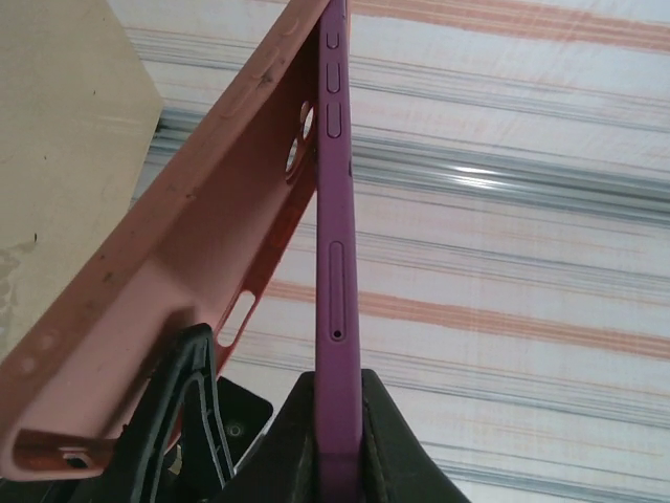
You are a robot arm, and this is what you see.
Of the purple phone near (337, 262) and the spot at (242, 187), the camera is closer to the purple phone near (337, 262).
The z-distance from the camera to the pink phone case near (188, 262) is 101 millimetres.
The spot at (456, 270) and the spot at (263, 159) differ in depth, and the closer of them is the spot at (263, 159).
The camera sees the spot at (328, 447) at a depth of 66 millimetres.
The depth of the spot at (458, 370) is 634 millimetres.
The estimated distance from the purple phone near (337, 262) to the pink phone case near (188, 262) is 42 millimetres.
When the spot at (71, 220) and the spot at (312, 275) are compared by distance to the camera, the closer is the spot at (71, 220).
